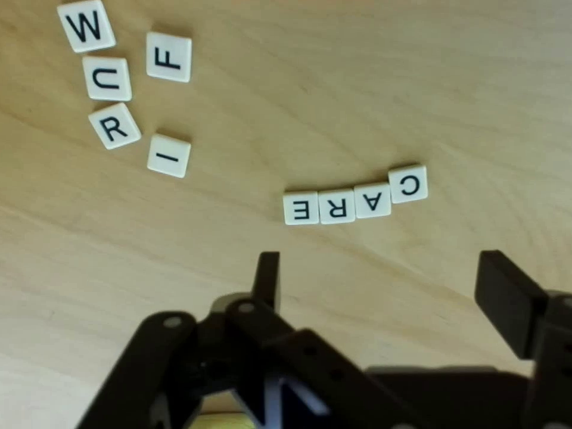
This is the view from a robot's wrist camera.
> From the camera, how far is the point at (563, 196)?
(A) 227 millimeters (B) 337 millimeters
(A)
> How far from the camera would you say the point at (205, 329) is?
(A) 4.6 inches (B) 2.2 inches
(A)
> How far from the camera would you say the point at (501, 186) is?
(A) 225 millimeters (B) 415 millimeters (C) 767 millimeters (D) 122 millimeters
(A)
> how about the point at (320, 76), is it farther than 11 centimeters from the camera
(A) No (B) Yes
(B)
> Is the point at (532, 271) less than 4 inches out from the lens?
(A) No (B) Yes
(A)
